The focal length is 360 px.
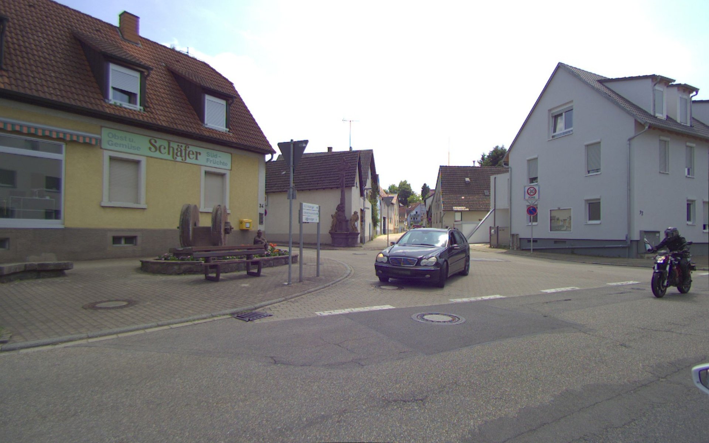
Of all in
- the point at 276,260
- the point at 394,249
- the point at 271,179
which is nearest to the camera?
the point at 394,249

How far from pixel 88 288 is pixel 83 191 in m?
6.47

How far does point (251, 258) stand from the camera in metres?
9.26

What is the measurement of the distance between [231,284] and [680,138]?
25.0 meters

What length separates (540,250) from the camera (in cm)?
2157

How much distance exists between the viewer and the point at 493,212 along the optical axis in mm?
36218

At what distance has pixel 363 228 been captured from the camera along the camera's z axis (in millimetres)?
35765

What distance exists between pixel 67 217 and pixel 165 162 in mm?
3677

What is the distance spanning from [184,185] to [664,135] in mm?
24224

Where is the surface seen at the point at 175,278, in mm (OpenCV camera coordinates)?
(-4113, 1191, 8232)

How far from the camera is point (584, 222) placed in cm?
2068

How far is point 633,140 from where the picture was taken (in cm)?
1840

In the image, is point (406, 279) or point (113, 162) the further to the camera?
point (113, 162)

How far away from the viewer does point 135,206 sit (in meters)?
13.1

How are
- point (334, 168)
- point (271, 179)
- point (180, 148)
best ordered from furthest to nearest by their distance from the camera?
point (271, 179) > point (334, 168) > point (180, 148)

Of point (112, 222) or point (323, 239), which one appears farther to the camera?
point (323, 239)

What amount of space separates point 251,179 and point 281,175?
39.7ft

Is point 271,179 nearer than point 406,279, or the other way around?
point 406,279

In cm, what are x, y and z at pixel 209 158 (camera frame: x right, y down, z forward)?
(-625, -266, 1540)

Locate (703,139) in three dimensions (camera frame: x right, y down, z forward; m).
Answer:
(20.46, -4.79, 21.48)

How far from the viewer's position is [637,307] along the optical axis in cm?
672

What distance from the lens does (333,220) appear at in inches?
991

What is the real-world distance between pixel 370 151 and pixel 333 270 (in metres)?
37.9
